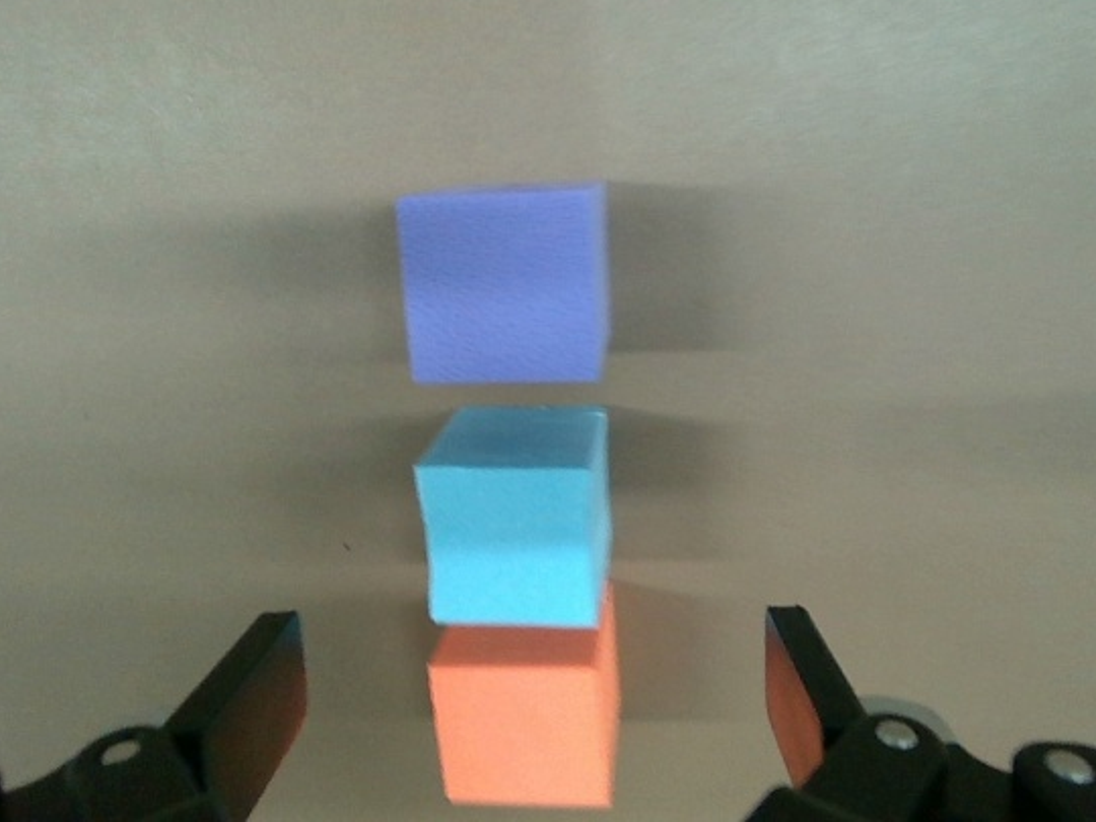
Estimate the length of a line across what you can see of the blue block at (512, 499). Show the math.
Physical size ≈ 7.9 cm
Endpoints: (512, 408), (512, 624)
Size in the image = 624 - 408 = 216 px
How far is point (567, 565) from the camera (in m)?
0.26
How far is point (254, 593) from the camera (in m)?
0.35
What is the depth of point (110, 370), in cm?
32.8
